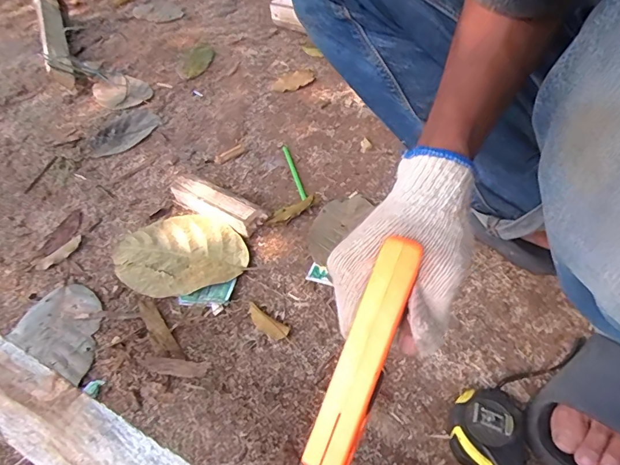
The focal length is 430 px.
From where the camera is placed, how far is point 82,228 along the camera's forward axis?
673mm

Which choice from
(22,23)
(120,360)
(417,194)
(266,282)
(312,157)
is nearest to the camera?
(417,194)

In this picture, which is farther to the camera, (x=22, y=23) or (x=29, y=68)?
(x=22, y=23)

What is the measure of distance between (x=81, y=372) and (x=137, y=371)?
0.067 m

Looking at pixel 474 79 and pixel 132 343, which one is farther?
pixel 132 343

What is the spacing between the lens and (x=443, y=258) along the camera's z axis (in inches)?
10.06

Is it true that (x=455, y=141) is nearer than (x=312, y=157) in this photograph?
Yes

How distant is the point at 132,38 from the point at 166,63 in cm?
18.1

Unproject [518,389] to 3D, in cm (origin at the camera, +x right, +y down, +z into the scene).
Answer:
(22.1, 16.6, 45.9)

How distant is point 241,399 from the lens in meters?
0.479

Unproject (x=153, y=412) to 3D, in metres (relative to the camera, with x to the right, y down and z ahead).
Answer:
(-0.172, 0.199, 0.476)

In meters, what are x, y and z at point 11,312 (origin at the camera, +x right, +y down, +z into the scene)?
(-0.401, 0.108, 0.582)

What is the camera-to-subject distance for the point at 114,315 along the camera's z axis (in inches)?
22.22

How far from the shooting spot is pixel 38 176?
75.4 cm

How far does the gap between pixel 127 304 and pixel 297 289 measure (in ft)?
0.749

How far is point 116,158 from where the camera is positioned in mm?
793

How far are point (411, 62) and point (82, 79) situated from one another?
0.820m

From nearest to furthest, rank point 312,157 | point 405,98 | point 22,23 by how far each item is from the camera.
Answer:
1. point 405,98
2. point 312,157
3. point 22,23

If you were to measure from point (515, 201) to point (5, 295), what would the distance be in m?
0.678

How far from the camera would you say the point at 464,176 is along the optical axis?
0.928ft

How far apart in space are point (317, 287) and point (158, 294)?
0.702ft

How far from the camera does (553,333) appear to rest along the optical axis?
1.630ft

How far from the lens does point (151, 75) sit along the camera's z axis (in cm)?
99.8
